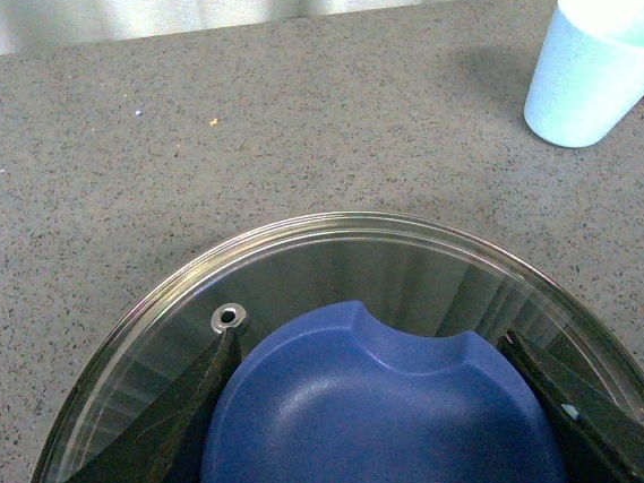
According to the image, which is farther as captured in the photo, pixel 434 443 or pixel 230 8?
pixel 230 8

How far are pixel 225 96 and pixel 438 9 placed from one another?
220 millimetres

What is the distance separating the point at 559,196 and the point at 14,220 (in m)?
0.333

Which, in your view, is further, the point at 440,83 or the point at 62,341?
the point at 440,83

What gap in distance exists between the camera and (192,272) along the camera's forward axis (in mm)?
143

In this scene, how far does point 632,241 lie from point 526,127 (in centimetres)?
10.6

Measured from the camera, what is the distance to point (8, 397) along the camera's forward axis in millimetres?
205

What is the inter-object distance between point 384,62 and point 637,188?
202 mm

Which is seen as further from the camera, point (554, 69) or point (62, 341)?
point (554, 69)

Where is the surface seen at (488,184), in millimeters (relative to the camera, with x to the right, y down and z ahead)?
(106, -36, 288)

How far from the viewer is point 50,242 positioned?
10.06 inches

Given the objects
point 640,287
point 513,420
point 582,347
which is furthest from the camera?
point 640,287

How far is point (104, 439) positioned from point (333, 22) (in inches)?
14.74

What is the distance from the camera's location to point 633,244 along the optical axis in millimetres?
264

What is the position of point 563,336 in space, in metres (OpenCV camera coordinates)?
(0.073, 0.029, 0.135)

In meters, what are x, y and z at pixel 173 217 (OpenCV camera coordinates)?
(-0.087, -0.014, 0.267)

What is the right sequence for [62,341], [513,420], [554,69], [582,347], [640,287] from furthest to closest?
[554,69]
[640,287]
[62,341]
[582,347]
[513,420]

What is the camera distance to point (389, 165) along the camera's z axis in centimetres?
29.6

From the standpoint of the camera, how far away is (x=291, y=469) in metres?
0.077

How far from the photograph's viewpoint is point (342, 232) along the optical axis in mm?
152

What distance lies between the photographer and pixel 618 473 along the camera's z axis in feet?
0.207

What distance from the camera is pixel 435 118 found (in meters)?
0.325

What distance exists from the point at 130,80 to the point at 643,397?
36.1 cm
